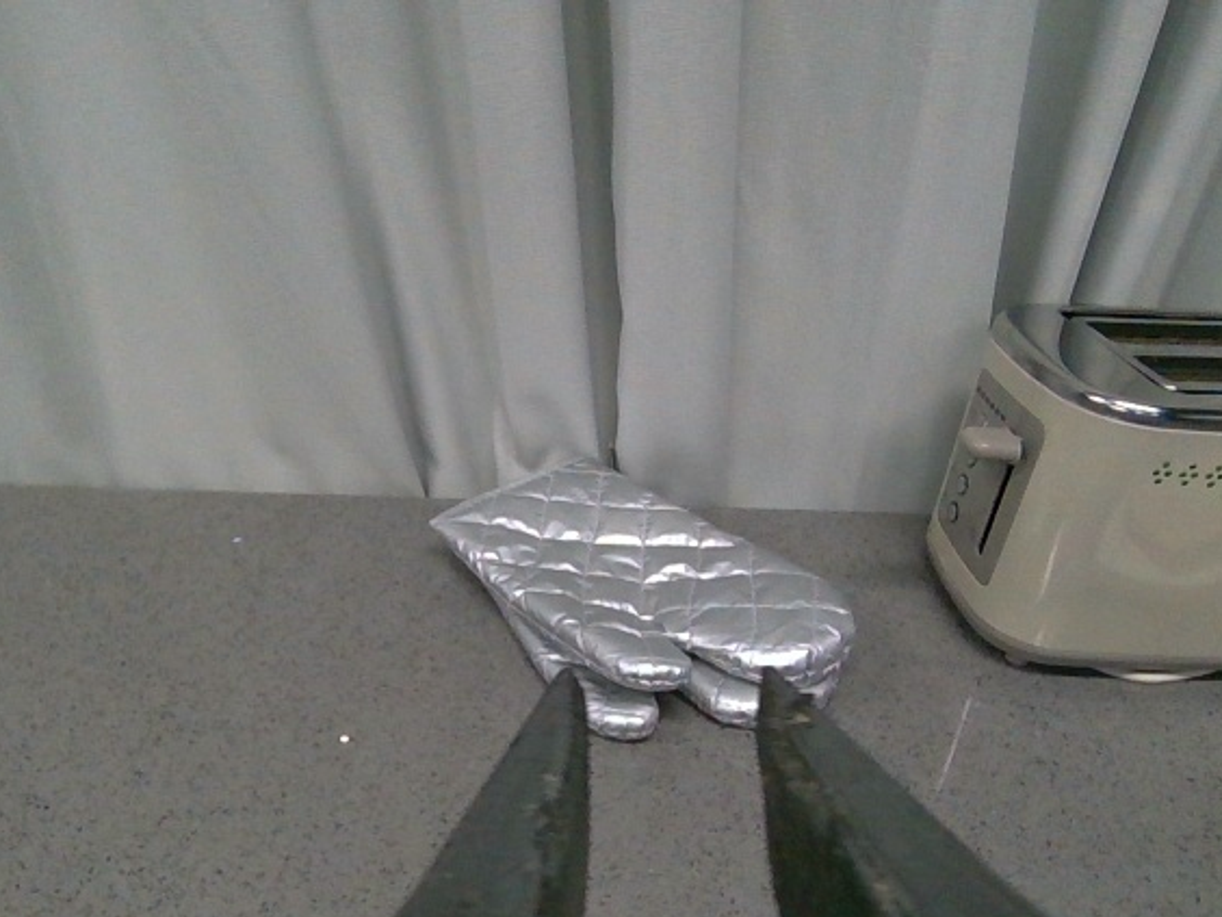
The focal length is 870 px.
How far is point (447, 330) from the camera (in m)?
0.628
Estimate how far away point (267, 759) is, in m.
0.455
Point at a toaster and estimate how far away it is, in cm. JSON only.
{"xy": [1099, 525], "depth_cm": 46.3}
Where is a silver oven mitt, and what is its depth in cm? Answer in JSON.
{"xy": [616, 586], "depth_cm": 54.1}
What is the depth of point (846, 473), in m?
0.676
